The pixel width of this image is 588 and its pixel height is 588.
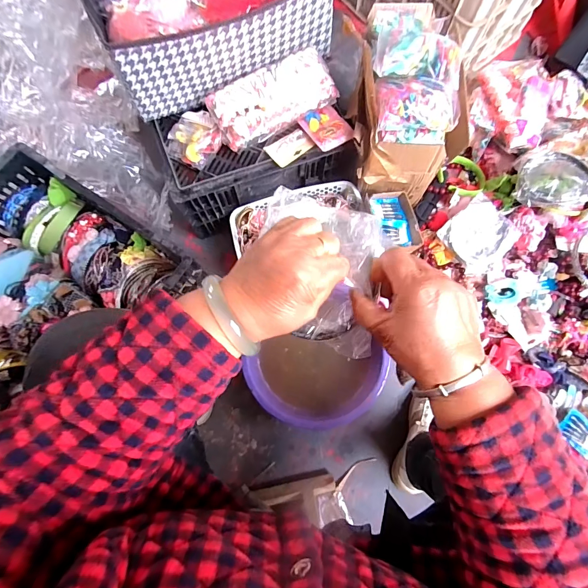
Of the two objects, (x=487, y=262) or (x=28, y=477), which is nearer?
(x=28, y=477)

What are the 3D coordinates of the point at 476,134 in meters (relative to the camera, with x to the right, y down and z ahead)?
(0.469, -0.408, 0.878)

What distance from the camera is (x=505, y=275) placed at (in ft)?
2.565

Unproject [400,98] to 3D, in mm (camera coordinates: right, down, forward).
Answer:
(184, -333, 591)

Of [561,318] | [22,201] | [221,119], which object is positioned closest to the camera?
[221,119]

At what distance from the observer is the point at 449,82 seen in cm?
58.7

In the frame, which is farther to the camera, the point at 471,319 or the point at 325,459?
the point at 325,459

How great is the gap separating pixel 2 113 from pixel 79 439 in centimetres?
96.7

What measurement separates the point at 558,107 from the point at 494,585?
1.041 meters

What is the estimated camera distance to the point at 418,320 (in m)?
0.252

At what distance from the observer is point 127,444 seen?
245mm

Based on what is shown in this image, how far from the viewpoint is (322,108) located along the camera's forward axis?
0.700 m

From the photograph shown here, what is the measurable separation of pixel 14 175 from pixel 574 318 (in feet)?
3.883

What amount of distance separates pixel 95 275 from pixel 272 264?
21.43 inches

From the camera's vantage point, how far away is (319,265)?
259 mm

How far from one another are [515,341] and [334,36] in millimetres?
961

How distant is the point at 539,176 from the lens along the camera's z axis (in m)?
0.742

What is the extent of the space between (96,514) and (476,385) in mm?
292

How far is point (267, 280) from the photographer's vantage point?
0.258 m

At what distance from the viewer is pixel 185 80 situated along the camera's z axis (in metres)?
0.630

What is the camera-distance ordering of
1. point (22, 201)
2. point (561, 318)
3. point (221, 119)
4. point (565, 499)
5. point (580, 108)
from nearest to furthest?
1. point (565, 499)
2. point (221, 119)
3. point (22, 201)
4. point (561, 318)
5. point (580, 108)

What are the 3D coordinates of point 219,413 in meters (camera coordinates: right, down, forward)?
(-0.161, 0.263, 0.750)

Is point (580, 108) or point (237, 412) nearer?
point (237, 412)
